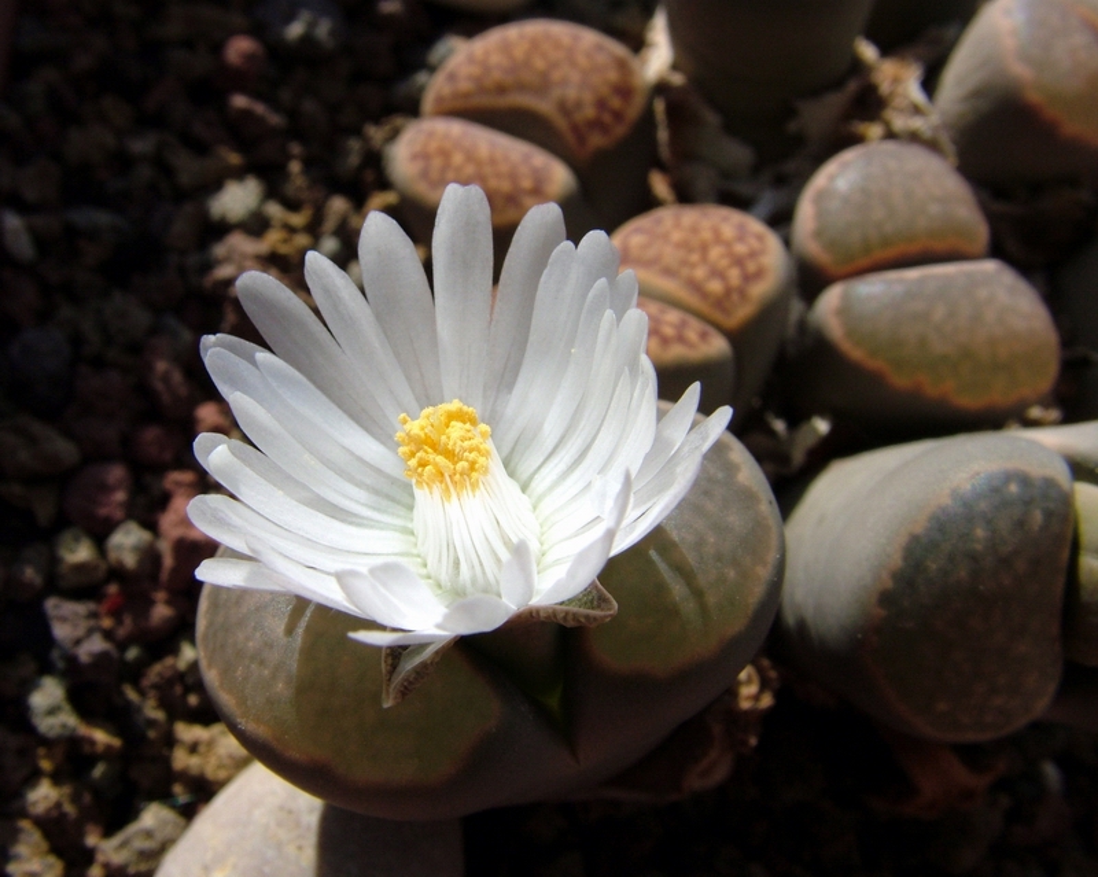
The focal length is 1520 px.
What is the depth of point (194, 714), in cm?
10.6
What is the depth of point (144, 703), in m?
0.105
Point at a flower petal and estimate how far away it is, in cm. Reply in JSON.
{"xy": [461, 290], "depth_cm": 8.2}
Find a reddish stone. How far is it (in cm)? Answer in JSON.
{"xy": [181, 533], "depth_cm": 10.7}
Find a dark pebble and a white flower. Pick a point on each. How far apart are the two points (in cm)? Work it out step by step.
Dark pebble: at (98, 497), depth: about 10.9 cm
White flower: at (444, 428), depth: about 8.1 cm
Offset across the image: about 2.7 cm
Depth offset = 10.9 - 8.1 = 2.8 cm
Distance = sqrt(offset across the image^2 + depth offset^2) = sqrt(2.7^2 + 2.8^2) = 3.9 cm
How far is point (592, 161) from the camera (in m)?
0.109
